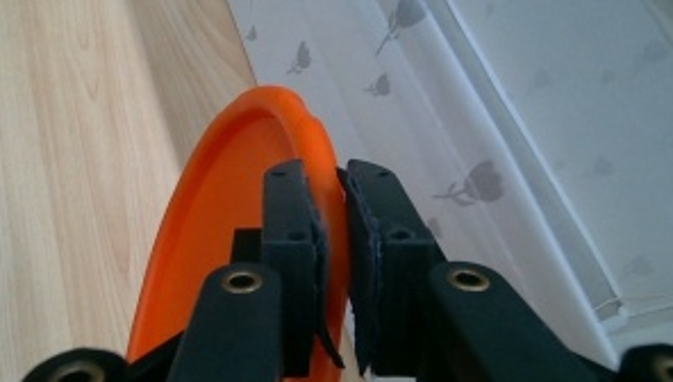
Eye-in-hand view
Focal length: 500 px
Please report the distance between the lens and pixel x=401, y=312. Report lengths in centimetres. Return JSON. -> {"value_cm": 8.3}
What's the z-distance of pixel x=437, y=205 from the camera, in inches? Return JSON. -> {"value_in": 10.1}
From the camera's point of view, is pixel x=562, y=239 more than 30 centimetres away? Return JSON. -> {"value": true}
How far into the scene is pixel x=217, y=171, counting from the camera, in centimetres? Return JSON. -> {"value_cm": 21.7}
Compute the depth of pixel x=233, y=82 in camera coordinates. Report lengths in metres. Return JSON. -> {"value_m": 0.417}
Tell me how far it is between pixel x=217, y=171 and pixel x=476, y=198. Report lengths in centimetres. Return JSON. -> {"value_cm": 11.9}
